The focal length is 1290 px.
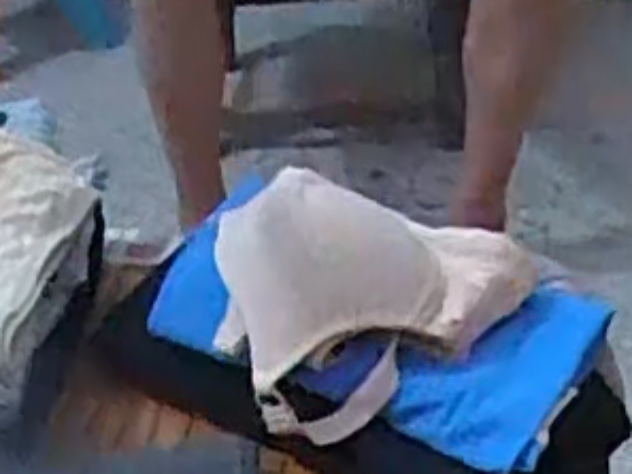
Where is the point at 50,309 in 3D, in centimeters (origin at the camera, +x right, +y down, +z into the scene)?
(-15.5, 4.2, 74.4)

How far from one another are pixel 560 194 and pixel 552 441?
1.000 meters

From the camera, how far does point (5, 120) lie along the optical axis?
843 mm

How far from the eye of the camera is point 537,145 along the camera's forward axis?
1601 millimetres

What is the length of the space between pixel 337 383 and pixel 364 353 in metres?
0.022

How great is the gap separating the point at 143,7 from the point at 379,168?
45.6 centimetres

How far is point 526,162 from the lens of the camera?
1.574 metres

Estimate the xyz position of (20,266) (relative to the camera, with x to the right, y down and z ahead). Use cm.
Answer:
(-17.4, 1.7, 75.0)

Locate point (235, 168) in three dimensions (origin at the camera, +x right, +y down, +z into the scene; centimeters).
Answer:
(-12.6, -10.4, 200.8)

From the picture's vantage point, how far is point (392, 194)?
2097 mm

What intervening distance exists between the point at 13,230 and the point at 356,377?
23.2cm

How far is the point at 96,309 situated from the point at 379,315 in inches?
8.29

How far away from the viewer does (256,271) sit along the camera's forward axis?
70.5cm

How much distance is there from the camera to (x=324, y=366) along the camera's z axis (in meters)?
0.685

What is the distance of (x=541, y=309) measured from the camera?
0.744 meters

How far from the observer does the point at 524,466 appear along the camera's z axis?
2.177 feet

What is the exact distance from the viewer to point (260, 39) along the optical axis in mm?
2085
